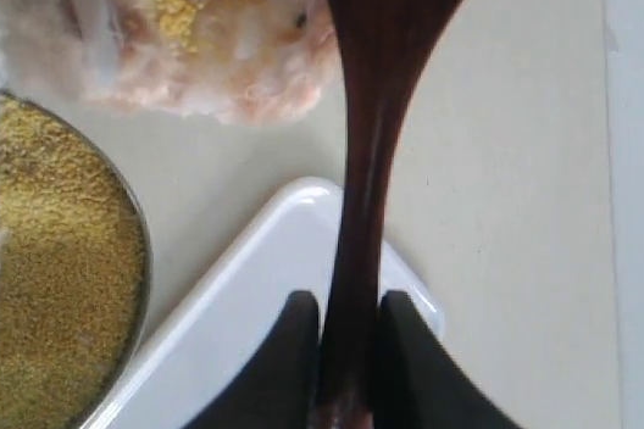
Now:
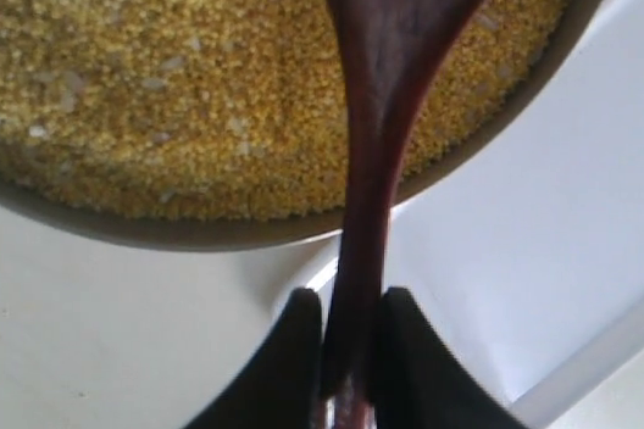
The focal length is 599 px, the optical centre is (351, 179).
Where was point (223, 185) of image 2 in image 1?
out of view
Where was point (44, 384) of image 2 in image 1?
out of view
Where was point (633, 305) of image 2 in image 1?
out of view
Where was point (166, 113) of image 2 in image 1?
out of view
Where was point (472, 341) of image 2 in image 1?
out of view
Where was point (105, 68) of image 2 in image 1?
out of view
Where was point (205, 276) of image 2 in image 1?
out of view
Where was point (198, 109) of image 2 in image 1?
out of view
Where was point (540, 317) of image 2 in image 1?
out of view
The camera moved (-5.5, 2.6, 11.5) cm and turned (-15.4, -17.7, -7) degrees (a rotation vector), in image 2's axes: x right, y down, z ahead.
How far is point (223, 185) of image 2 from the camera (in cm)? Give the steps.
In image 1: out of view, so can't triangulate
Depth ≈ 13.5 cm
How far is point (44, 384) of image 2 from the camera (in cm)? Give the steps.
In image 1: out of view, so can't triangulate
Depth ≈ 22.4 cm
